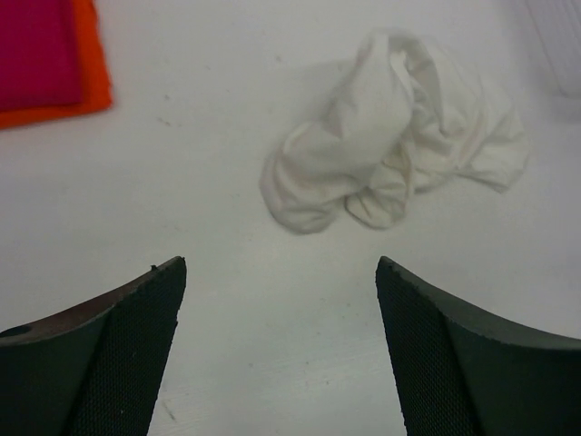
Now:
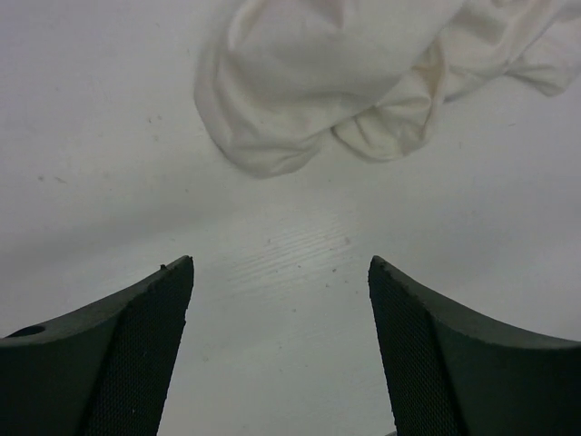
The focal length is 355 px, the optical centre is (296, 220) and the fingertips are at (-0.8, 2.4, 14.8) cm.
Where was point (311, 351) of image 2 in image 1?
[331, 370]
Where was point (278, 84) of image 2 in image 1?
[310, 170]
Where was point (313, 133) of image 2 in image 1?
[331, 199]
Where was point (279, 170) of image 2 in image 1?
[310, 228]
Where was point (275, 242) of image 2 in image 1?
[306, 279]
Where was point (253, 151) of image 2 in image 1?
[295, 212]
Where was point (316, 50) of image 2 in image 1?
[330, 151]
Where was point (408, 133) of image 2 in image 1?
[396, 209]
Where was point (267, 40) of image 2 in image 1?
[304, 147]
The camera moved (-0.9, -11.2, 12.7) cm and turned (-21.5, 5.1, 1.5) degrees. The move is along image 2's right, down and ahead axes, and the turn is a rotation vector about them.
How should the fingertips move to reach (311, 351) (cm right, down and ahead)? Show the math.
Match in image 1: (331, 370)
Lens distortion: small
With the camera's turn undone = (331, 370) rotated by (21.5, -5.1, -1.5) degrees = (299, 228)
Parallax in y = 228 - 351 = -123 px
Pixels from centre = 228 - 220 = 8 px
Depth = (focal length × move down - pixels from centre × move ahead) / parallax = (355 × (-11.2) - 8 × 12.7) / (-123) = (-3976 - 101.6) / (-123) = -4077.6 / (-123) = 33.2 cm
Right of the camera = (x - centre x) × depth / focal length = (311 - 296) × 33.2 / 355 = 1.4 cm
Down from the camera = (y - centre y) × depth / focal length = (351 - 220) × 33.2 / 355 = 12.3 cm
Offset = (right, down, depth) - fingertips = (1.4, 12.3, 33.2) - (-0.8, 2.4, 14.8) = (2.2, 9.9, 18.4) cm
Between the fingers? no
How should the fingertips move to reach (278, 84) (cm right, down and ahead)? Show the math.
Match in image 1: (310, 170)
Lens distortion: small
With the camera's turn undone = (310, 170) rotated by (21.5, -5.1, -1.5) degrees = (274, 19)
Parallax in y = 19 - 84 = -65 px
Pixels from centre = 19 - 220 = -201 px
Depth = (focal length × move down - pixels from centre × move ahead) / parallax = (355 × (-11.2) - (-201) × 12.7) / (-65) = (-3976 - (-2552.7)) / (-65) = -1423.3 / (-65) = 21.9 cm
Right of the camera = (x - centre x) × depth / focal length = (278 - 296) × 21.9 / 355 = -1.1 cm
Down from the camera = (y - centre y) × depth / focal length = (84 - 220) × 21.9 / 355 = -8.4 cm
Offset = (right, down, depth) - fingertips = (-1.1, -8.4, 21.9) - (-0.8, 2.4, 14.8) = (-0.3, -10.8, 7.1) cm
Between the fingers? no
